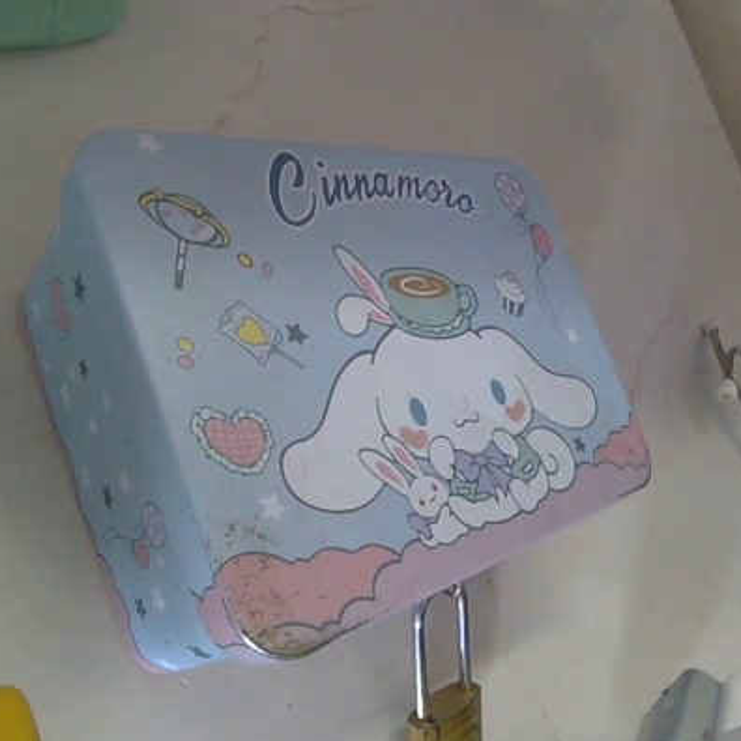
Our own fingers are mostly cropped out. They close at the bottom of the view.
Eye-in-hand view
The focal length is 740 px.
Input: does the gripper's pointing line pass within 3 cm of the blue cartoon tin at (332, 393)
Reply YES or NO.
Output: YES.
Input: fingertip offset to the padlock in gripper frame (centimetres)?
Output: Getting the fingertips onto the padlock requires moving 1.6 cm right, 11.4 cm down and 10.7 cm forward.
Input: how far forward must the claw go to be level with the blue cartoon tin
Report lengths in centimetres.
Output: Measured along the approach axis, the fingertips are short of the blue cartoon tin by 10.3 cm.
